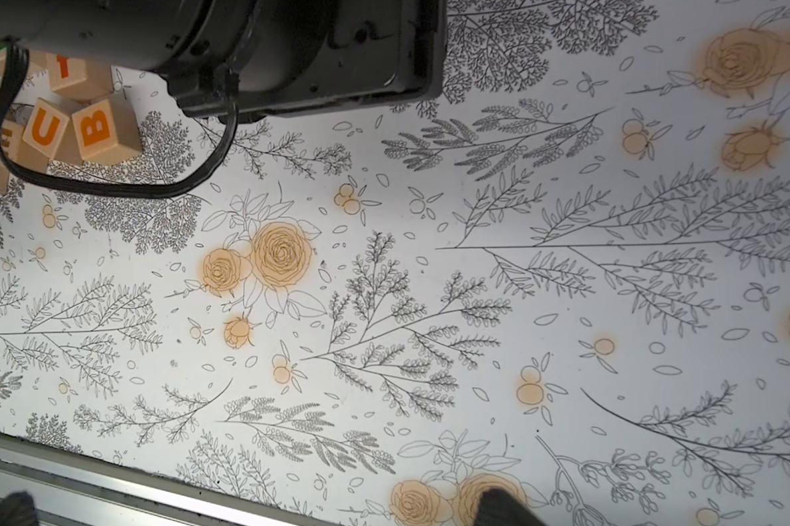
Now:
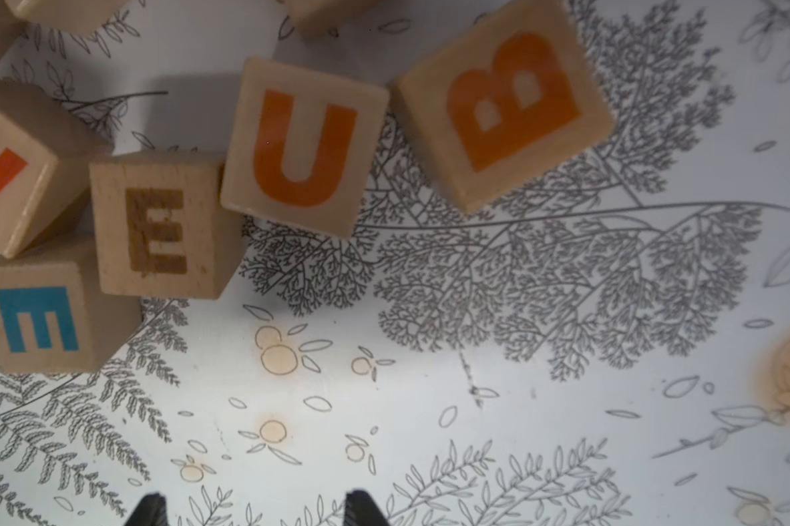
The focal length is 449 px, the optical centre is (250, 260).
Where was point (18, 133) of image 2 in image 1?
out of view
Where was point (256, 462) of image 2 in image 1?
[30, 266]
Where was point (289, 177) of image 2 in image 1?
[40, 135]
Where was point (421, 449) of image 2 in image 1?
[89, 273]
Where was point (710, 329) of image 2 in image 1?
[186, 243]
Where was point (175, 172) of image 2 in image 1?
[12, 124]
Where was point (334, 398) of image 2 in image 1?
[64, 242]
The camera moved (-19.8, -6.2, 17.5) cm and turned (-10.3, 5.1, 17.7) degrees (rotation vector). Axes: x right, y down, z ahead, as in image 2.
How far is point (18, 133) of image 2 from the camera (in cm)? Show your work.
Match in image 1: out of view, so can't triangulate
Depth by eye: about 10.2 cm
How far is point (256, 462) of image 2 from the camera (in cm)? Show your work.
Match in image 1: (30, 266)
Lens distortion: small, but non-square pixels can throw off triangulation
Depth by eye: about 14.9 cm
